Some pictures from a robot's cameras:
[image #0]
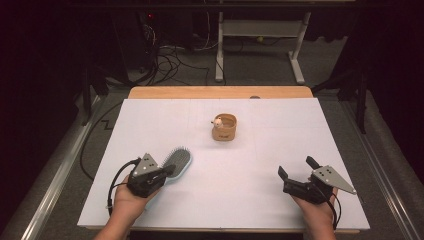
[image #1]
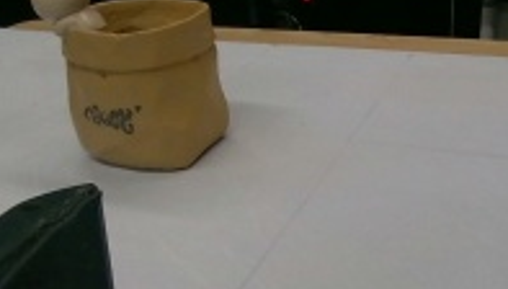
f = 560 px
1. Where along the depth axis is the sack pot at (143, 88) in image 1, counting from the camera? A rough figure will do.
29 cm
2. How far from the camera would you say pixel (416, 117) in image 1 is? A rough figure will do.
33 cm
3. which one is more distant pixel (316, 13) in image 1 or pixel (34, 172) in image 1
Pixel (316, 13) in image 1
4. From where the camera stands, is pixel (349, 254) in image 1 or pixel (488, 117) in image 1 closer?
Pixel (349, 254) in image 1
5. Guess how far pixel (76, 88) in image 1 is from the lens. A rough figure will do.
31 cm
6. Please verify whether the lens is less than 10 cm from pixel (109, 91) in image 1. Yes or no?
No
